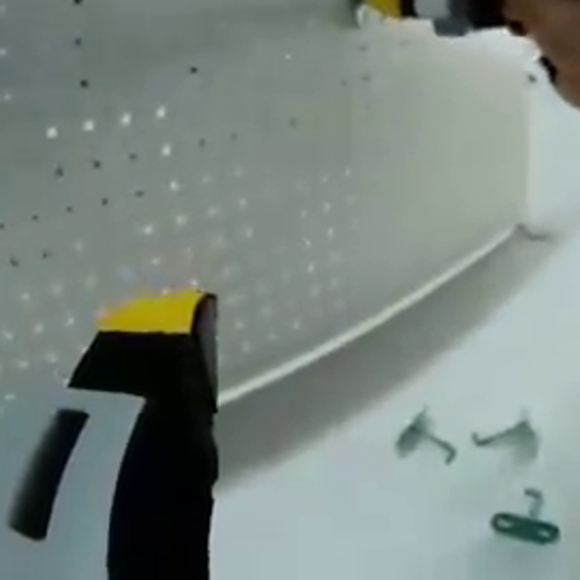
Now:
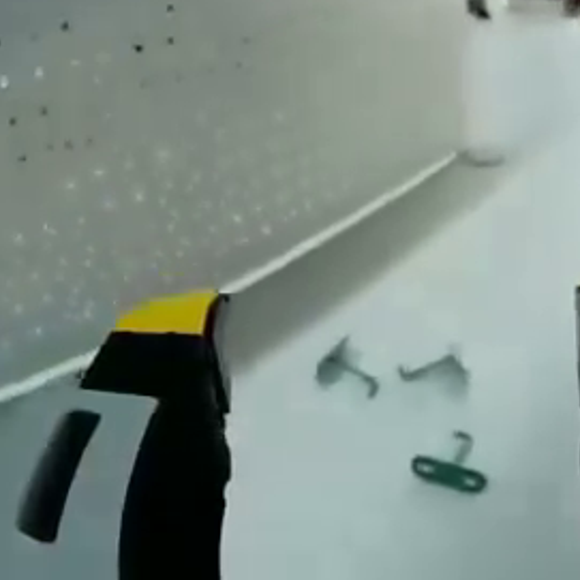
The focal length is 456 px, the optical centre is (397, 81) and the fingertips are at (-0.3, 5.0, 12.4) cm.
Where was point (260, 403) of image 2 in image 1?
[343, 465]
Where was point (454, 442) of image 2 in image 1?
[527, 499]
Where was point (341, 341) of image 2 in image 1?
[420, 411]
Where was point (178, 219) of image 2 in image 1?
[230, 277]
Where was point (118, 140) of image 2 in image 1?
[171, 195]
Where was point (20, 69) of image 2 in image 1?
[70, 121]
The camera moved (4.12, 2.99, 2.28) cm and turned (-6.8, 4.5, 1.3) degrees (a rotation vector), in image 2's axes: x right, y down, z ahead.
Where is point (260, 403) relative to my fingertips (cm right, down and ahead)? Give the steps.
Match in image 1: (343, 465)
Lens distortion: too large to triangulate
Depth by eye ≈ 24.4 cm
Right of the camera ≈ -9.4 cm
Down from the camera ≈ 22.0 cm
Offset = (right, down, depth) − fingertips = (-9.4, 22.0, 24.4) − (-0.3, 5.0, 12.4) = (-9.1, 17.0, 12.0) cm
Between the fingers? no
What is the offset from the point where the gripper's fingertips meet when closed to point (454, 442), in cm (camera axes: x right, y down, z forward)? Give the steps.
Match in image 1: (527, 499)
Lens distortion: too large to triangulate
Depth by eye ≈ 21.2 cm
Right of the camera ≈ 3.5 cm
Down from the camera ≈ 22.0 cm
Offset = (right, down, depth) − fingertips = (3.5, 22.0, 21.2) − (-0.3, 5.0, 12.4) = (3.8, 17.0, 8.8) cm
Between the fingers? no
